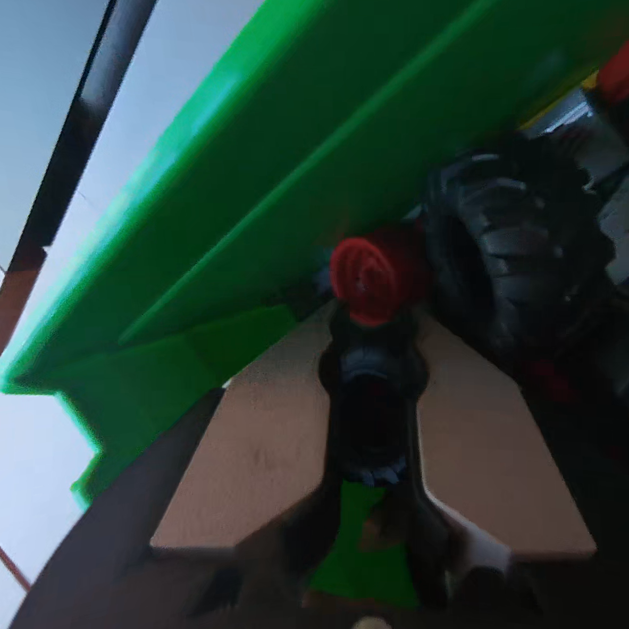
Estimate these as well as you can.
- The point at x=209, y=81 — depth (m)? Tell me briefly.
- 0.067 metres from the camera.
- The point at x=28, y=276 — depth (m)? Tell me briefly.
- 0.287 metres from the camera.
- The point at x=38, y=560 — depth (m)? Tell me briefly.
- 0.395 metres from the camera.
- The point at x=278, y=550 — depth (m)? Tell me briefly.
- 0.066 metres from the camera.
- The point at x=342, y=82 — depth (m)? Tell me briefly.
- 0.068 metres from the camera.
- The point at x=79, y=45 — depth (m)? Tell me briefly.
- 0.214 metres from the camera.
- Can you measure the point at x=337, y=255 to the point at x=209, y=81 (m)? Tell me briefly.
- About 0.068 metres apart.
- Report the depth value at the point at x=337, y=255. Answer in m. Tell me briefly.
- Roughly 0.128 metres from the viewpoint.
